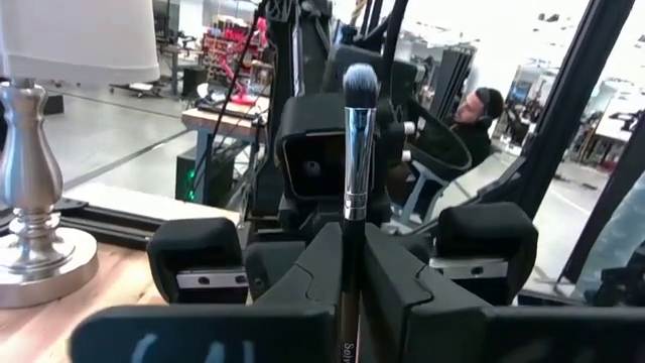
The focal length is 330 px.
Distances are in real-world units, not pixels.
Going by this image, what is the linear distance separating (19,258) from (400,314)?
1.658 feet

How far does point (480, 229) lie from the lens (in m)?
0.154

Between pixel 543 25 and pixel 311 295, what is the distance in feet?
18.008

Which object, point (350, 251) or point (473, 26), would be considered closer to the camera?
point (350, 251)

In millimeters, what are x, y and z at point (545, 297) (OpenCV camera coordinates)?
(387, 200, 566)

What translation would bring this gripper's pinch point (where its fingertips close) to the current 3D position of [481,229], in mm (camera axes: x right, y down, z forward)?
(64, 2, 44)

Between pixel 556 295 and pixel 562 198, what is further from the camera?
pixel 562 198

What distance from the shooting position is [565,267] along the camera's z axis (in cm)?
228.9

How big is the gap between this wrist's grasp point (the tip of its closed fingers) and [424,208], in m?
1.948

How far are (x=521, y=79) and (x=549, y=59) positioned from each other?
40.7 centimetres

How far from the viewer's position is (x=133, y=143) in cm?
331.2

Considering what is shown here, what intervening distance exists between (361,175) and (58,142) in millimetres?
3813

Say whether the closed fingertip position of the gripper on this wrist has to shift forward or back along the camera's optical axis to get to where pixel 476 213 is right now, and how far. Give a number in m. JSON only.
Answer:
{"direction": "forward", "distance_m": 0.050}

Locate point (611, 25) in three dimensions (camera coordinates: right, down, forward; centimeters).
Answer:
(32.8, -18.1, 37.0)

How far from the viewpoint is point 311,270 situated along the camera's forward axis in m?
0.071

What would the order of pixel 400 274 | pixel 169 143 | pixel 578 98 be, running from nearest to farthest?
pixel 400 274 → pixel 578 98 → pixel 169 143

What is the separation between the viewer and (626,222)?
1.839m

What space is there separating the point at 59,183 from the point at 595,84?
2.176ft

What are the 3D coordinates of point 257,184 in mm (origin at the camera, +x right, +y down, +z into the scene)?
(-93, 0, 452)

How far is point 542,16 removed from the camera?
4.200 meters

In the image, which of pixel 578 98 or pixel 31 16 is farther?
pixel 578 98

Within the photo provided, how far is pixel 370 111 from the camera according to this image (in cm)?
8.4

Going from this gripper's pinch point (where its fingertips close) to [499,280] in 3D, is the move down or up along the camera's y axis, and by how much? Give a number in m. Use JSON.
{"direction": "down", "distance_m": 0.030}

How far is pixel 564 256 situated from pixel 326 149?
10.743 feet

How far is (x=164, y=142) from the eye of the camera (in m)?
3.534

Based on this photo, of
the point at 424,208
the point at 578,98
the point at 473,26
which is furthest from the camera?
the point at 473,26

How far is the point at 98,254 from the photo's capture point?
482mm
